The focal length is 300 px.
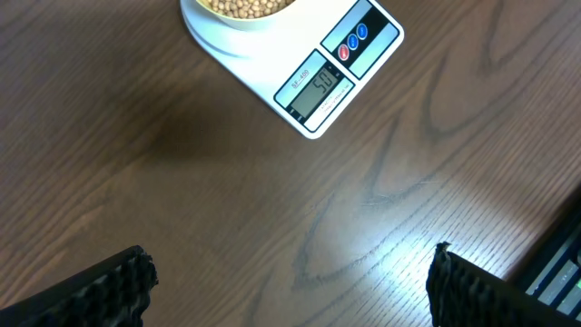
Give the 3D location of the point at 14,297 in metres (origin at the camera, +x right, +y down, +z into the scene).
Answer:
(-0.293, 0.140, 0.308)

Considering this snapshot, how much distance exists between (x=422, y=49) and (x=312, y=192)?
195 mm

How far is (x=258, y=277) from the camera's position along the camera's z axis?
307mm

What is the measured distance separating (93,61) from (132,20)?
2.43 inches

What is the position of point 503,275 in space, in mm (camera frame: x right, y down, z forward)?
(222, 117, 307)

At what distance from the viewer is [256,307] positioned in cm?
30.6

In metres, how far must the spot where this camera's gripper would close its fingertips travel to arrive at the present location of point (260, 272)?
0.229

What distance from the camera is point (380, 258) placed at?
12.13 inches

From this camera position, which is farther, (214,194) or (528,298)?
(214,194)

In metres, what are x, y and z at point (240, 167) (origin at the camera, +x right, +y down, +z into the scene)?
(-0.056, 0.004, 0.313)

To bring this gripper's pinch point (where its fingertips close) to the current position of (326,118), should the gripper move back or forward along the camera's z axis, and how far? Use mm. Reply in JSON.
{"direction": "forward", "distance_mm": 205}

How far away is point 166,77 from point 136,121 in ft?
0.187

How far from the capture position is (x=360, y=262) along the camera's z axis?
308 mm

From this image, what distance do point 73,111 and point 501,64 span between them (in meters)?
0.466

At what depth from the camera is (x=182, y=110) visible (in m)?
0.316

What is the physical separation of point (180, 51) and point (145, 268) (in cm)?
28.1

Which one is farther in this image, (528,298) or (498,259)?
(498,259)

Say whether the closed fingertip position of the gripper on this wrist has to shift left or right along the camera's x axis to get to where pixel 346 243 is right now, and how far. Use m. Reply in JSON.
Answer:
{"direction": "right", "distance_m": 0.057}

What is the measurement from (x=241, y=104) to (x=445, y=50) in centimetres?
22.8

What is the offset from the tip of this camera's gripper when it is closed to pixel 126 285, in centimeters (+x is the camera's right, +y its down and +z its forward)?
(-4.7, 0.2, -1.0)

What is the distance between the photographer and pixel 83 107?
31.7 centimetres

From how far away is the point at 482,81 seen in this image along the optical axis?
316mm

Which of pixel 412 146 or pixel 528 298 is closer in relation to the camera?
pixel 528 298

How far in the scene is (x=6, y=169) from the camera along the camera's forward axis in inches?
12.35

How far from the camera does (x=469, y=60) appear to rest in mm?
317
